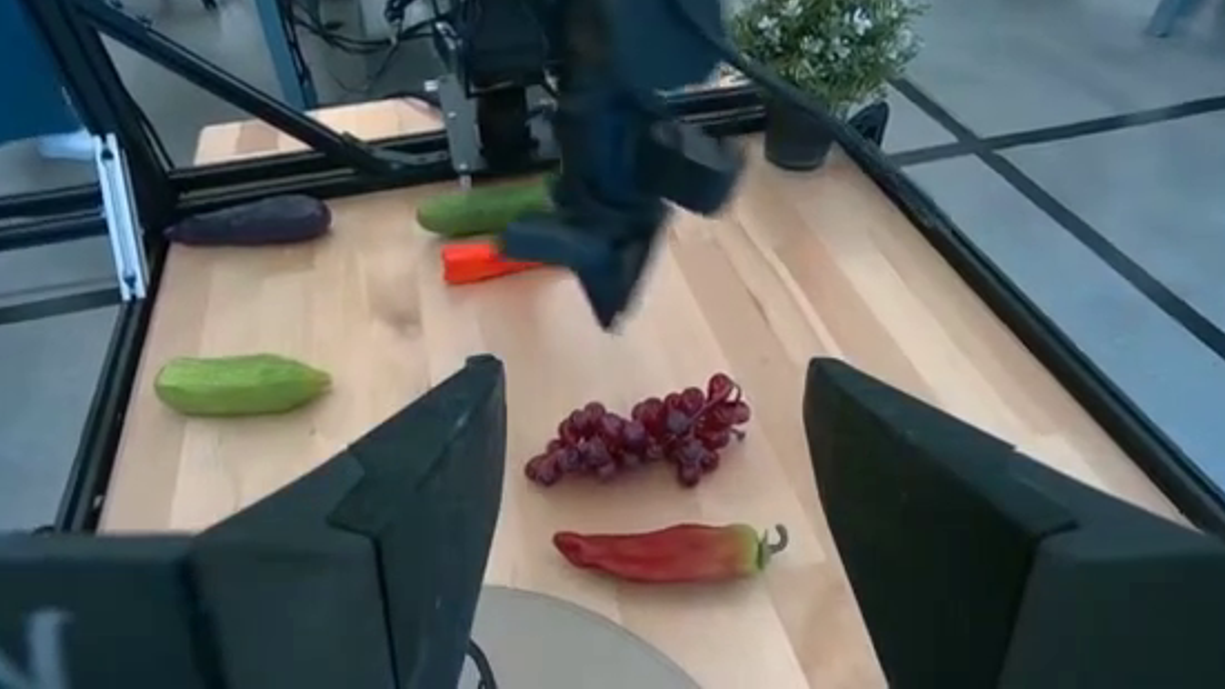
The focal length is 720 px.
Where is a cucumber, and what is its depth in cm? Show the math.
Pixel: (234, 385)
Opposite edges: (157, 390), (330, 380)
Apparent span = √((330 - 157)² + (390 - 380)²) = 173 px
True span ≈ 12.5 cm
Distance = focal length × true span / apparent span = 720 × 12.5 / 173 = 52.0 cm
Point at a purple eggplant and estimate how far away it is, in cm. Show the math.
Pixel: (290, 218)
Opposite edges: (167, 229), (331, 215)
Apparent span = √((331 - 167)² + (229 - 215)²) = 165 px
True span ≈ 16.3 cm
Distance = focal length × true span / apparent span = 720 × 16.3 / 165 = 71.1 cm
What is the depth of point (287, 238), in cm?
69.5
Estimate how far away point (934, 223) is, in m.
0.680
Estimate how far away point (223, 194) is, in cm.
74.5
